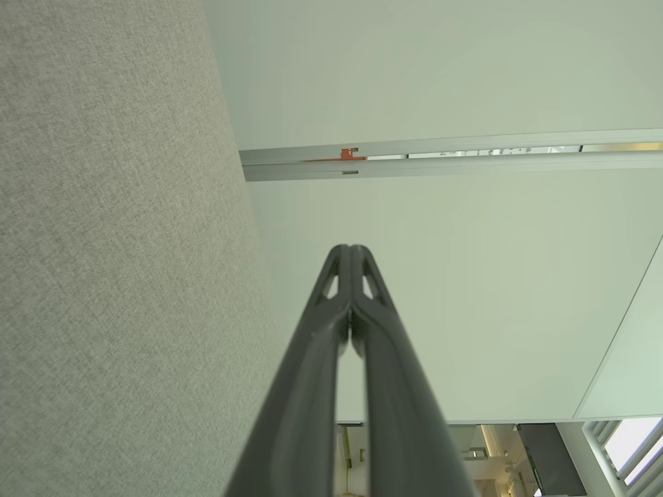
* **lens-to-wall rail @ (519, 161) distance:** 69.8 cm
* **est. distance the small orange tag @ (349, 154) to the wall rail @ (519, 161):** 36.4 cm
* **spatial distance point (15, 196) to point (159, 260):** 10.1 cm
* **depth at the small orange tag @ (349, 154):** 71.1 cm
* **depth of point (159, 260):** 23.5 cm
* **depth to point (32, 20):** 14.5 cm
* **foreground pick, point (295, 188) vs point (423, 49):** point (423, 49)
